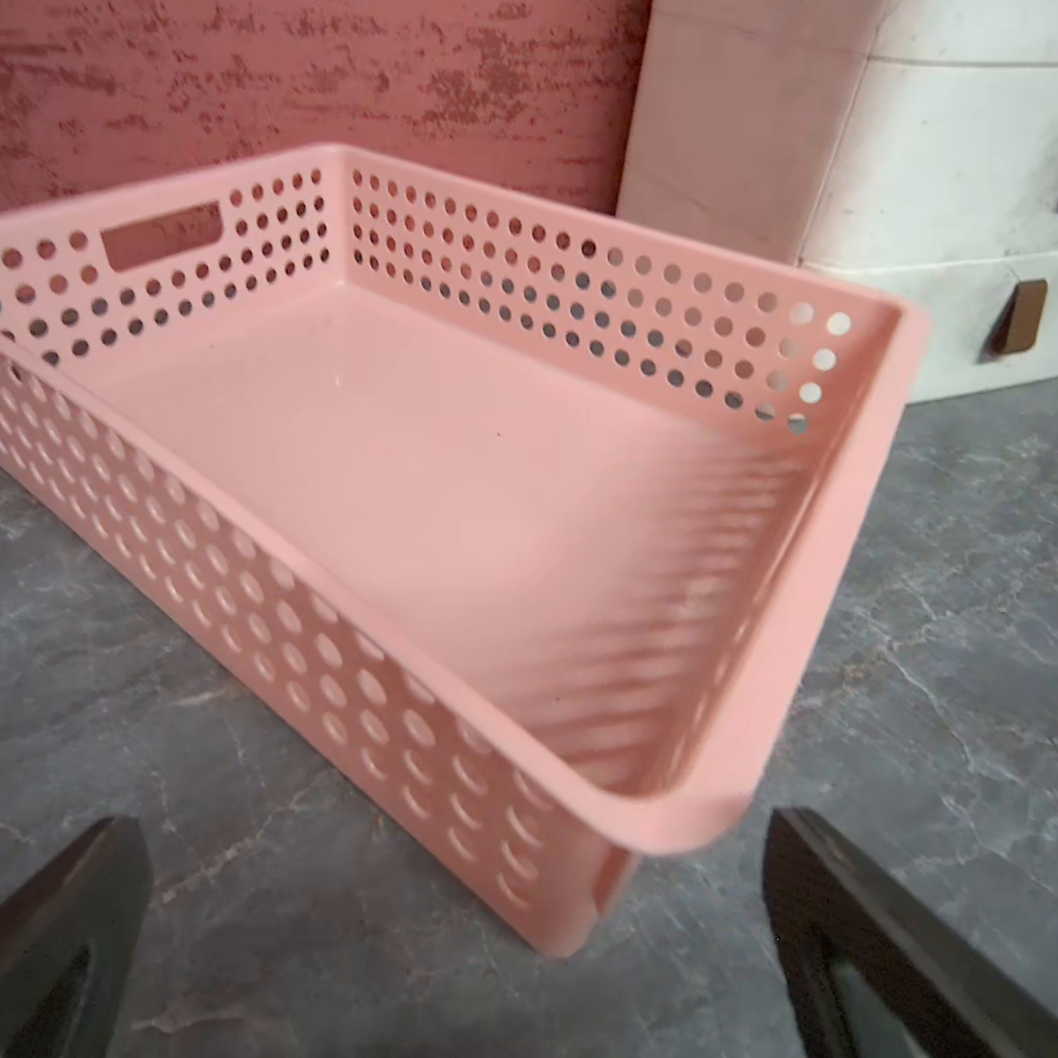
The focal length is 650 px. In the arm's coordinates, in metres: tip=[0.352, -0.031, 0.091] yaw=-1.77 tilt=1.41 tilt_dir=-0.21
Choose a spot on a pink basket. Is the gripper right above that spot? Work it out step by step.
Pink basket: at (471, 442)
Going straight down, the gripper lands at: (440, 1035)
Gap right in the image ≈ 0.010 m
Gap up in the image ≈ 0.211 m
Image right, in the arm's axes = (cos(yaw), sin(yaw)) = (cos(-1.77), sin(-1.77)) = (-0.198, -0.980)
Image up, in the arm's axes = (-sin(yaw), cos(yaw)) = (0.980, -0.198)
Move = gap right * image right + gap up * image up = 0.010 * (-0.198, -0.980) + 0.211 * (0.980, -0.198) = (0.205, -0.052) m
New position = tip + move = (0.352, -0.031) + (0.205, -0.052) = (0.557, -0.083) m
Distance to move = sqrt(0.205^2 + (-0.052)^2) = 0.211 m
Lined up (within 0.02 m)? 0.211 >= 0.02, so no
